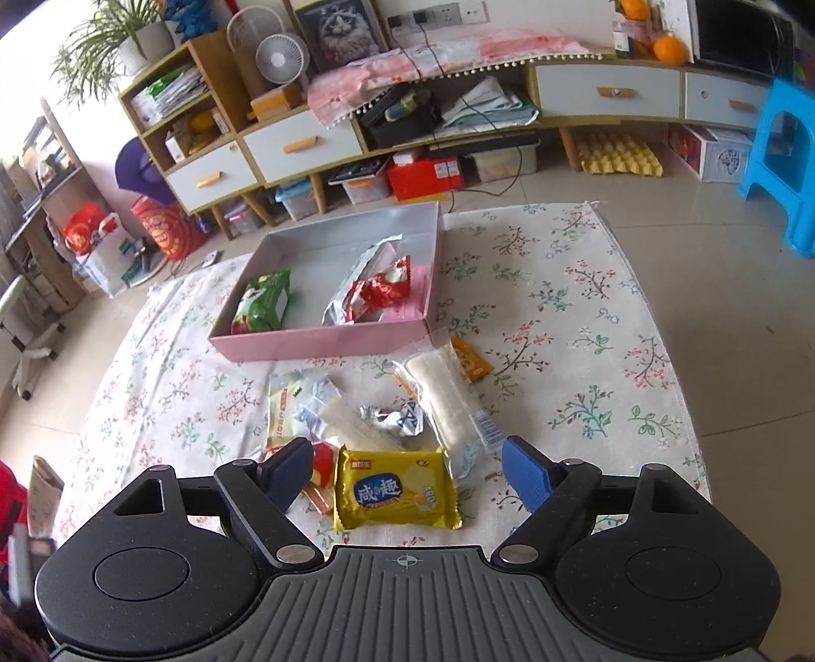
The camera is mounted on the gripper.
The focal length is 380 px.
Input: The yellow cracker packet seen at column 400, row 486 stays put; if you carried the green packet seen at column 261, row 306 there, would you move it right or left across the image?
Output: right
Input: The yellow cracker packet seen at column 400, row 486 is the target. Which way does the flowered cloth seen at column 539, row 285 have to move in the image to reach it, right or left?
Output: left
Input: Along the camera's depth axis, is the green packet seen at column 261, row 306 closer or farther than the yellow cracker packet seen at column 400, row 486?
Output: farther
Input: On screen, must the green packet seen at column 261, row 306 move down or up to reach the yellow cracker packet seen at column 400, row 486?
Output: down
